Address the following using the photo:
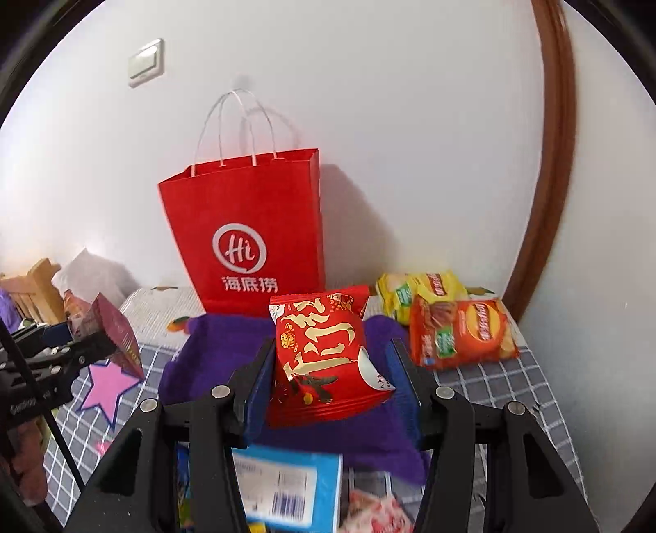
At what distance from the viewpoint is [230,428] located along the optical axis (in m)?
0.06

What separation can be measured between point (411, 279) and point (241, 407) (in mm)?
407

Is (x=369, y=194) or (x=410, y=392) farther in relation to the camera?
(x=369, y=194)

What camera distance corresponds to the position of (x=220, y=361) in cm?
35.9

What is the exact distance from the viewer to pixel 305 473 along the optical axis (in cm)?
18.9

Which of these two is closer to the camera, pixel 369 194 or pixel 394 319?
pixel 394 319

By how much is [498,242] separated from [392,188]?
11.09 inches

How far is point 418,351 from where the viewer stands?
33.6cm

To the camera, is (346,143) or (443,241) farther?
(443,241)

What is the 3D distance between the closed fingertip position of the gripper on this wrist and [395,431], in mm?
206

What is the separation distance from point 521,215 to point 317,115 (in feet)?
1.53

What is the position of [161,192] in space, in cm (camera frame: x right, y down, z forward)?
(-24.5, -12.3, 28.6)

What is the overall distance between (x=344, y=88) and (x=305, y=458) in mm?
489

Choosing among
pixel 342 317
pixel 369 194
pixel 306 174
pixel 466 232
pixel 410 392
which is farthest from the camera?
pixel 466 232

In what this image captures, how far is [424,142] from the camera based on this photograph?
36.4 centimetres

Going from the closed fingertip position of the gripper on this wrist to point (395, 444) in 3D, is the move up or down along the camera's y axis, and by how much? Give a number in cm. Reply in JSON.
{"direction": "down", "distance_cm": 15.0}

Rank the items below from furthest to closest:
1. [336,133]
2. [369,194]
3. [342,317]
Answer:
1. [369,194]
2. [336,133]
3. [342,317]

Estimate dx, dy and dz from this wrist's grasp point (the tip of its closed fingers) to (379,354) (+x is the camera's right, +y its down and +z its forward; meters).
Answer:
(0.067, 0.075, 0.225)

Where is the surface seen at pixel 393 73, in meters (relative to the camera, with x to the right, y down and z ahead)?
(0.096, -0.326, 0.294)

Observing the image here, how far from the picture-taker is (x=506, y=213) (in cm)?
43.3

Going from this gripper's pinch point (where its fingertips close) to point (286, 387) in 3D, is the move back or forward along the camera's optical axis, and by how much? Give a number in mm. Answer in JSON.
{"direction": "back", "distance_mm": 35}

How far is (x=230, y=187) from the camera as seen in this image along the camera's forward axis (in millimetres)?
288

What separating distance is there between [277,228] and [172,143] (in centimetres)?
28.9

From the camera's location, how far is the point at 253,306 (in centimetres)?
41.1

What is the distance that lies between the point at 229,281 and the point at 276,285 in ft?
0.27

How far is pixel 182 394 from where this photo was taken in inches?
11.69

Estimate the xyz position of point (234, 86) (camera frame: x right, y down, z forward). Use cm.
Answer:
(-16.1, -31.3, 30.0)
